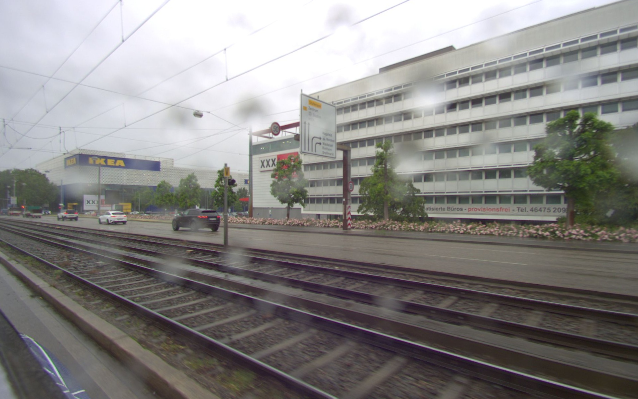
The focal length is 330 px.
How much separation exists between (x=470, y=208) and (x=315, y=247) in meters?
40.6

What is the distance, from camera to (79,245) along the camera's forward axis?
1487 centimetres

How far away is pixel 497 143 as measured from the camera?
45.0m

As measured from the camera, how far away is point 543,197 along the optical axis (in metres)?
42.3

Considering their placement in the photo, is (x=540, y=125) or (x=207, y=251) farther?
(x=540, y=125)

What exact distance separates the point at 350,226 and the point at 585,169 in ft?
44.2

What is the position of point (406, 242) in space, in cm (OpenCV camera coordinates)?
(464, 214, 1658)

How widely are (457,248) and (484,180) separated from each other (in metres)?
38.2

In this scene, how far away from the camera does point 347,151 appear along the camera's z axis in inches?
920

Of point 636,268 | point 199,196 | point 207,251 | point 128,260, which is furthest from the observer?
point 199,196

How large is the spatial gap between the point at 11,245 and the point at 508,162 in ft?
166

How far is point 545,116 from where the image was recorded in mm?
42246

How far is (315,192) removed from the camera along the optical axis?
68.9 meters

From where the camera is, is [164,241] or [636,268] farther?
[164,241]

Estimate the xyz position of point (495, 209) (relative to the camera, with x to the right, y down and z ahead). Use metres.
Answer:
(25.16, 1.50, 45.90)

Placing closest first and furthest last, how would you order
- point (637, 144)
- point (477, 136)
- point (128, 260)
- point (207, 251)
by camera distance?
1. point (128, 260)
2. point (207, 251)
3. point (637, 144)
4. point (477, 136)

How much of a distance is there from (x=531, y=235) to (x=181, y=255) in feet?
57.3

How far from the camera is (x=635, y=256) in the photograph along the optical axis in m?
11.6

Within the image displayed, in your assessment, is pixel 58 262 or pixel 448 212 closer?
pixel 58 262

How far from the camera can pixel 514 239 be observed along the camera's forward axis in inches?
723

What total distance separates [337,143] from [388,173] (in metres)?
5.66

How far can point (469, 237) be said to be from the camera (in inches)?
703

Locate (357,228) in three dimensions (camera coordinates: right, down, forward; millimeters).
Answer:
(3356, 2285, 25464)
